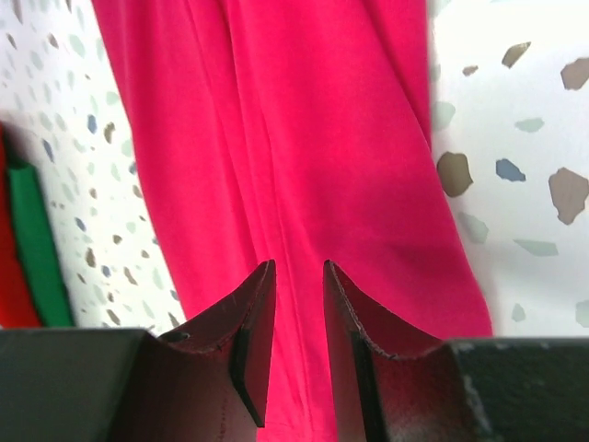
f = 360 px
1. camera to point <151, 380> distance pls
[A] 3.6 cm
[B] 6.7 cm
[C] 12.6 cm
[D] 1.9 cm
[A] 3.6 cm
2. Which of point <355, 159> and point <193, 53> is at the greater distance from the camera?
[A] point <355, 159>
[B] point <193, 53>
[B] point <193, 53>
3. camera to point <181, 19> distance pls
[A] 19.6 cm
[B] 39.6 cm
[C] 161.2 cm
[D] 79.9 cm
[A] 19.6 cm
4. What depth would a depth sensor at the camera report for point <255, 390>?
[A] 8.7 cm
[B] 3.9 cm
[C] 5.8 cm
[A] 8.7 cm
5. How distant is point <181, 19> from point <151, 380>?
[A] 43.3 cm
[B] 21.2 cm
[B] 21.2 cm
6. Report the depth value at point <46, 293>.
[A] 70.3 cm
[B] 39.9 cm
[B] 39.9 cm
